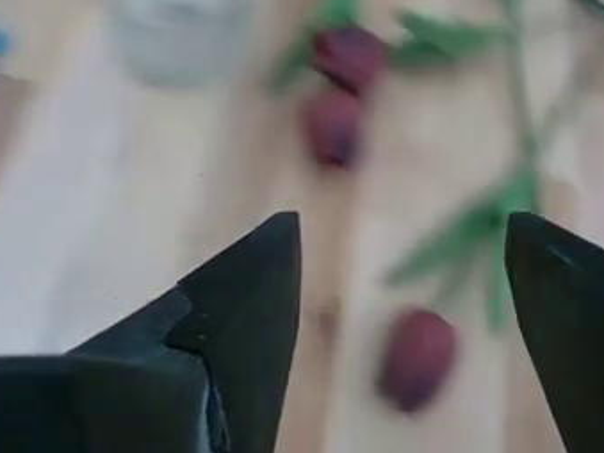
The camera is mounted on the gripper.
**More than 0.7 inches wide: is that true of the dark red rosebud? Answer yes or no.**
yes

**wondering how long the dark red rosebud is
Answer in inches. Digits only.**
1.8

